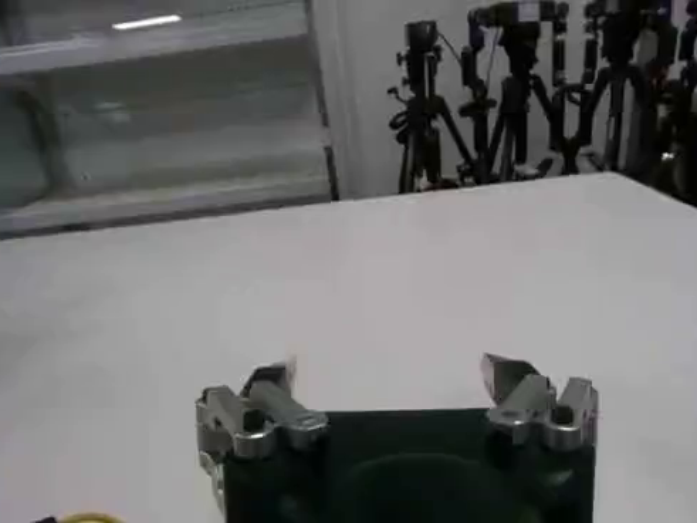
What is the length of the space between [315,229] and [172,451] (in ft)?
1.272

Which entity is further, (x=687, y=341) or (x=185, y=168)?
(x=185, y=168)

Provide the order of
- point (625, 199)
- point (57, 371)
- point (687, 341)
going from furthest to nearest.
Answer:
point (625, 199) → point (57, 371) → point (687, 341)

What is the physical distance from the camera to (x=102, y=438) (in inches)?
11.88

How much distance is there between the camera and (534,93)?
1350 millimetres

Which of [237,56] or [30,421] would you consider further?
[237,56]

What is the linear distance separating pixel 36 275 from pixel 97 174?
1.081 m

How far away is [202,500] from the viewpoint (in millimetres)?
243

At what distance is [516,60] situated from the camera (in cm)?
119.9

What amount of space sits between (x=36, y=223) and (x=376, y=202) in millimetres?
1008

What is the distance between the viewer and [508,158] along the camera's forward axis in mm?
1249

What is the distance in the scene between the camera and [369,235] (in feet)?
1.925

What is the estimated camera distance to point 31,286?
0.581 meters

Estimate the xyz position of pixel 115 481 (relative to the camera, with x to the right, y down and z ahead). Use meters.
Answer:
(-0.129, 0.122, 0.266)

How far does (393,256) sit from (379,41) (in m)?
1.255

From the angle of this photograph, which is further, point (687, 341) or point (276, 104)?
point (276, 104)

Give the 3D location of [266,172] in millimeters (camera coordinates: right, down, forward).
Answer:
(-235, -255, 1385)

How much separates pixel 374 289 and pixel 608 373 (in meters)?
0.217

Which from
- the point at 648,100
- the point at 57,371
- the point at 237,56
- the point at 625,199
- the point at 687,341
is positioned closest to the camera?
the point at 687,341

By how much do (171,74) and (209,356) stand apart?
4.343 feet

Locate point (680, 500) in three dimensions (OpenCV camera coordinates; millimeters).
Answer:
(149, 108, 197)

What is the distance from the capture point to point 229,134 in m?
1.509

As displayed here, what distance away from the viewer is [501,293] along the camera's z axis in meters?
0.401
